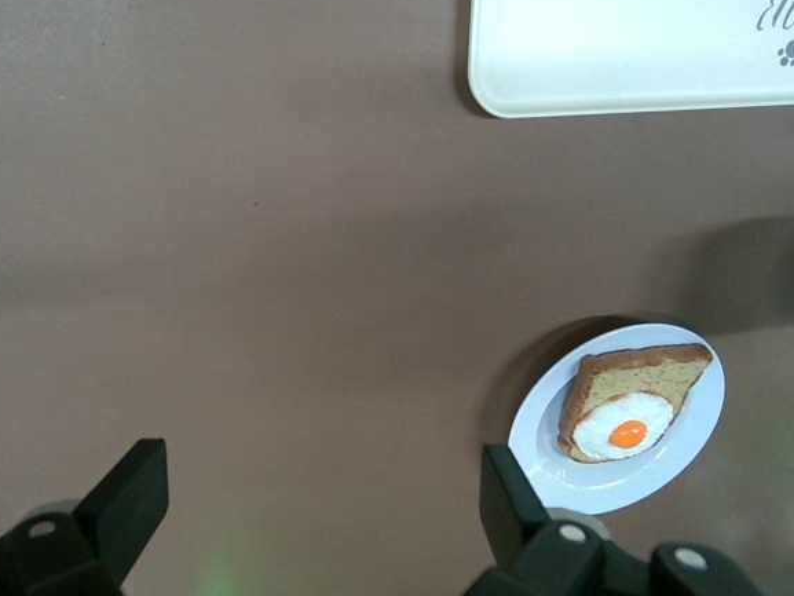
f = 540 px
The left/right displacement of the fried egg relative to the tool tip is 0.25 m to the right.
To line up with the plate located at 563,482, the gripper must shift right.
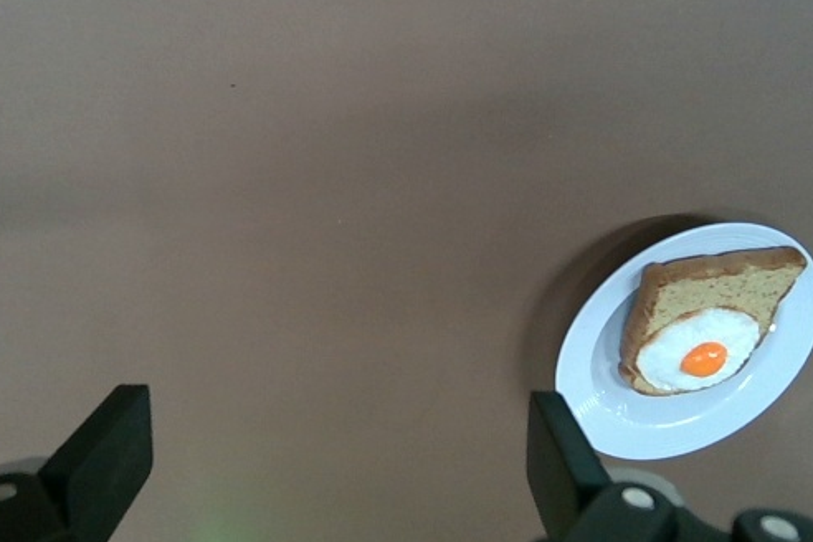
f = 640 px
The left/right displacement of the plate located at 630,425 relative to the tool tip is 0.21 m to the right.
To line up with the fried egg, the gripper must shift right.
